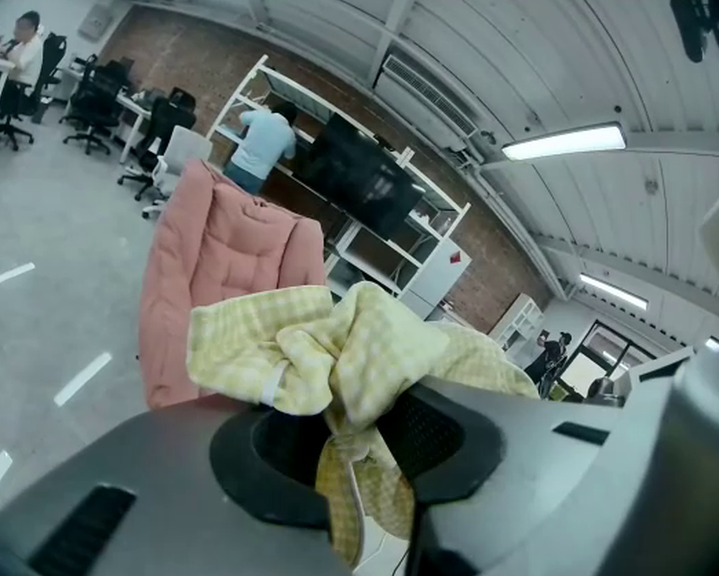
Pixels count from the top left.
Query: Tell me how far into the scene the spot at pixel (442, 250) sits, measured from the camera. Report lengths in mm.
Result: 2520
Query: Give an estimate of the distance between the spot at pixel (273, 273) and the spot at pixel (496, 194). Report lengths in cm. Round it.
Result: 307
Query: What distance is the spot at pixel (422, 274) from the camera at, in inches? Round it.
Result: 103
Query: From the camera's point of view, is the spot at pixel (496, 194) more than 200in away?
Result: nope
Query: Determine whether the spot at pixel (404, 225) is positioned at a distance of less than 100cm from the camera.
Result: nope
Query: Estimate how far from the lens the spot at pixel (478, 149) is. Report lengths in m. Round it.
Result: 2.31
